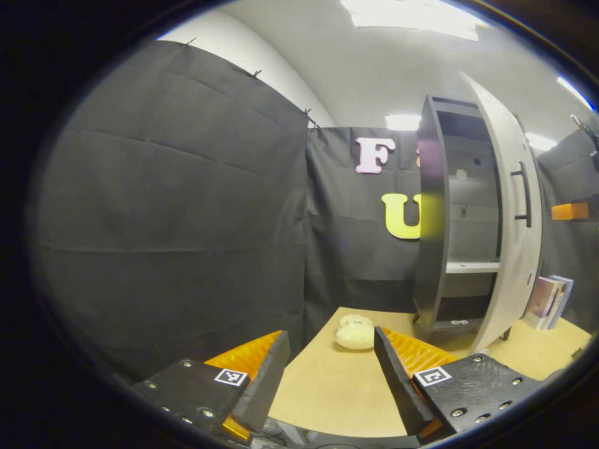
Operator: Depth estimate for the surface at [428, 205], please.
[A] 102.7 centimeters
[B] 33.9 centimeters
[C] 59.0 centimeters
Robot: [C] 59.0 centimeters
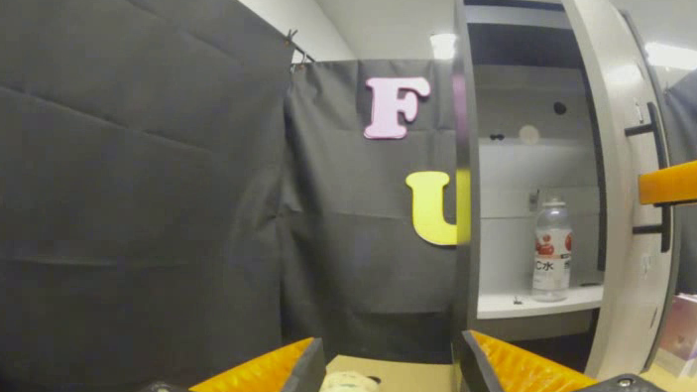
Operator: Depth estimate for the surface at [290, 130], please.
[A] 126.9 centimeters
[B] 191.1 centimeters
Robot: [A] 126.9 centimeters
